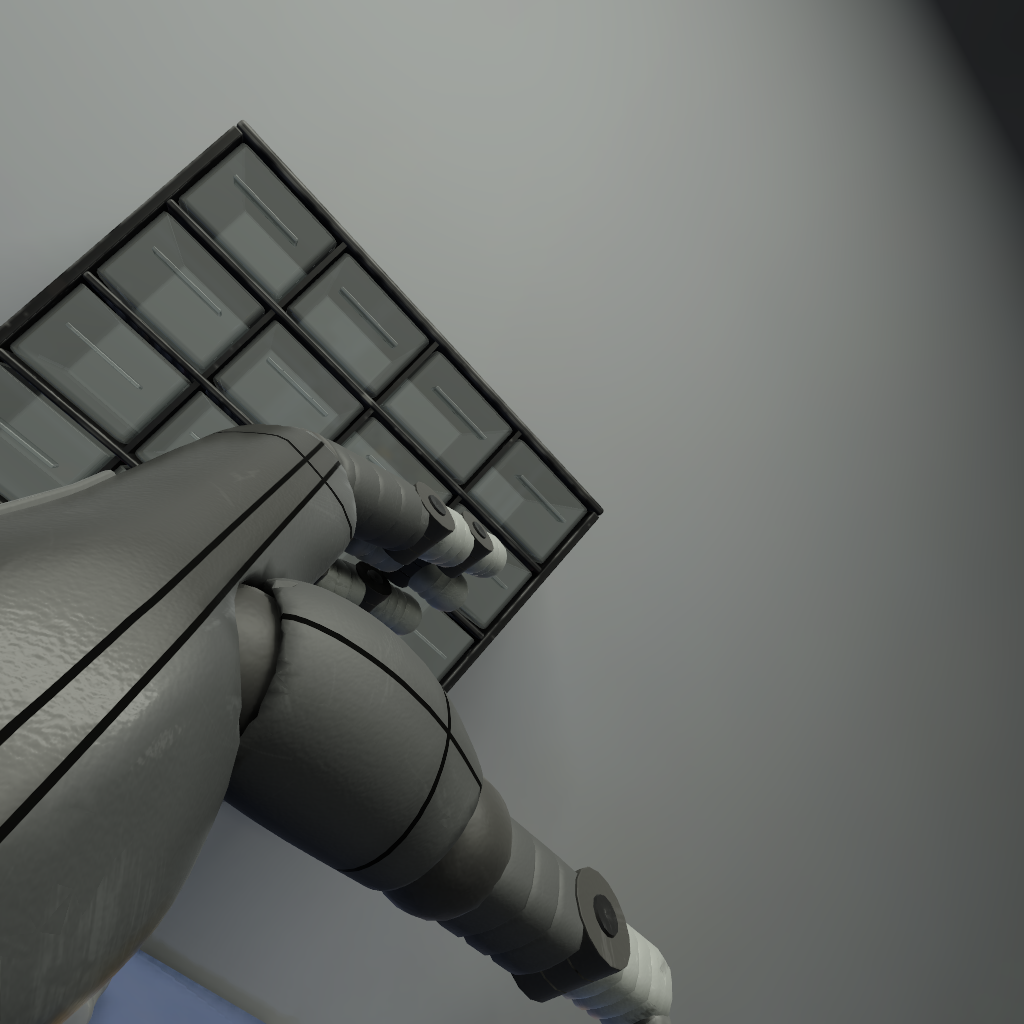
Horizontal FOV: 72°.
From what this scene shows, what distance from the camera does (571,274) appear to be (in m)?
0.754

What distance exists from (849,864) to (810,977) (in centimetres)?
16.0

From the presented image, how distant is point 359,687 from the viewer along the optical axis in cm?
7.6

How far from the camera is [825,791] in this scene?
3.087 feet

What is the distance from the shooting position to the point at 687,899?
0.875m

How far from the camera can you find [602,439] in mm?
783

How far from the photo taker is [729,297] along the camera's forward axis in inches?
32.53

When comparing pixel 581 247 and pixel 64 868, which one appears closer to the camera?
pixel 64 868

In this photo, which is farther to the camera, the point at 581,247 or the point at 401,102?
the point at 581,247

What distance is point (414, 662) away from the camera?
8.5 centimetres

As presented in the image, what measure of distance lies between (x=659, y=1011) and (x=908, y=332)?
1.008 metres

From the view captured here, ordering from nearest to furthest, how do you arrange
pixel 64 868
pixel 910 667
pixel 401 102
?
pixel 64 868
pixel 401 102
pixel 910 667

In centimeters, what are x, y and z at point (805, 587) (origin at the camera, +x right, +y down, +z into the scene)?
(37.4, 9.6, 90.1)

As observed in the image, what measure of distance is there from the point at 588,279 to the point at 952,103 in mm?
590

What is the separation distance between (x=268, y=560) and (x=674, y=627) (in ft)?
2.609

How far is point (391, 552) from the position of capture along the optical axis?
15.0 centimetres

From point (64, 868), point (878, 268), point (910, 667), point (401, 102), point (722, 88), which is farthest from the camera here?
point (910, 667)

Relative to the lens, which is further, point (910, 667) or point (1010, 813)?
point (1010, 813)

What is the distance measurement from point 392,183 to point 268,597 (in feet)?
2.263

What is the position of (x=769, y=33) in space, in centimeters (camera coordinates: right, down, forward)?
(29.7, -55.2, 81.7)

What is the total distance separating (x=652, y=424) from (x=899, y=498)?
394 millimetres

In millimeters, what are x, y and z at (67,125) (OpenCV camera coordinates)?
(-368, -320, 586)

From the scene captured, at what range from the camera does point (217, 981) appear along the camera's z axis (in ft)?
2.242
